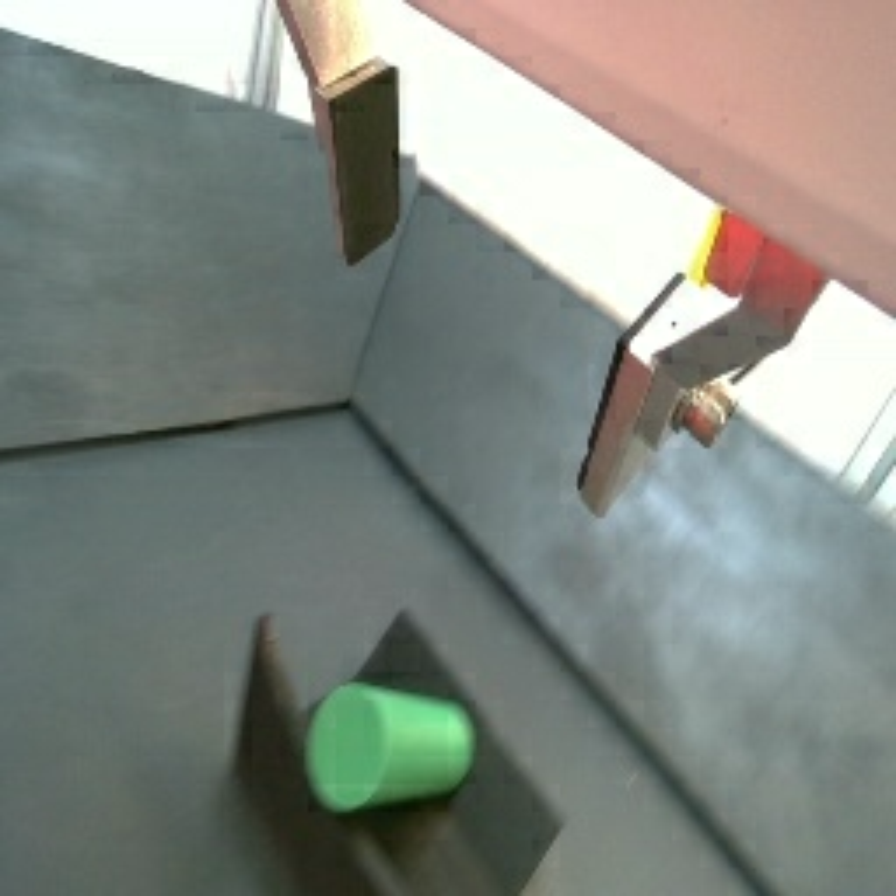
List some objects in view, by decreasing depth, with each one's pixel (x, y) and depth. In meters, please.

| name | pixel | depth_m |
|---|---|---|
| dark gray open box | [211, 421] | 0.424 |
| green cup | [369, 743] | 0.196 |

